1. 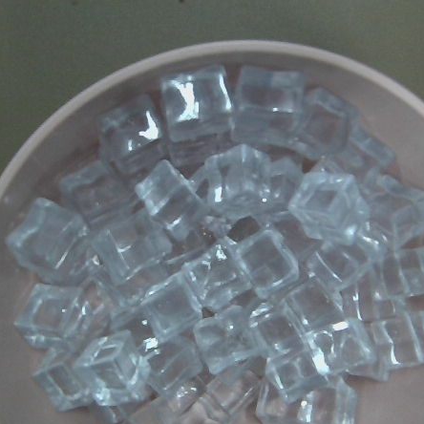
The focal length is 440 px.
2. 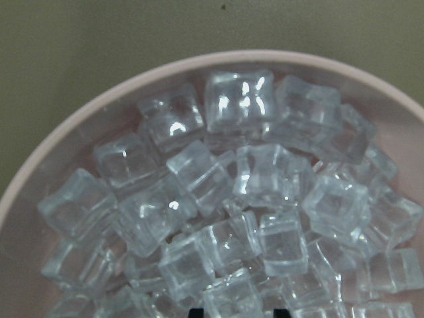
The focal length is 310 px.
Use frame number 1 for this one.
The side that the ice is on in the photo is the right.
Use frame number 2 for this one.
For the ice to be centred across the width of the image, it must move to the left.
